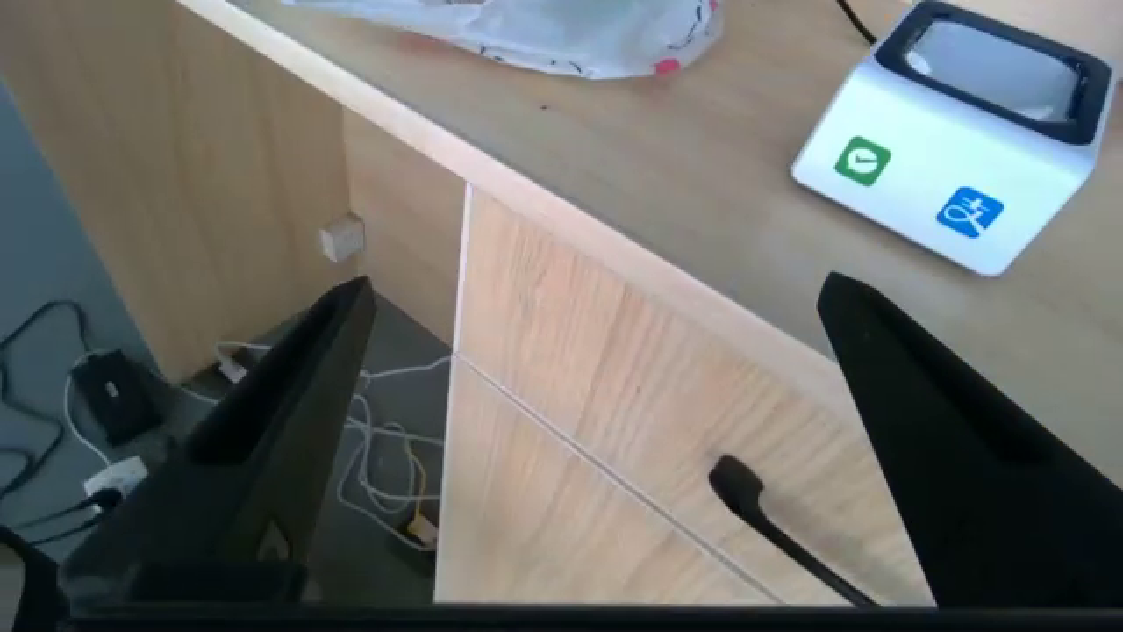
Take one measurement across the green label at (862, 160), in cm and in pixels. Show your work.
Physical size ≈ 1.7 cm
Edge pixels: (844, 152), (884, 171)
Apparent size = √((884 - 844)² + (171 - 152)²) = 44 px
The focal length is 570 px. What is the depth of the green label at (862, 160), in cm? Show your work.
Depth = focal length × physical size / apparent size = 570 × 1.7 / 44 = 22.0 cm
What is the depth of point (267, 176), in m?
1.123
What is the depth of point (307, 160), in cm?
117.6
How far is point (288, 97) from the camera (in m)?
1.043
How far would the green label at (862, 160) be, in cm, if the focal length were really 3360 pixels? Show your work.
Depth = focal length × physical size / apparent size = 3360 × 1.7 / 44 = 129.8 cm
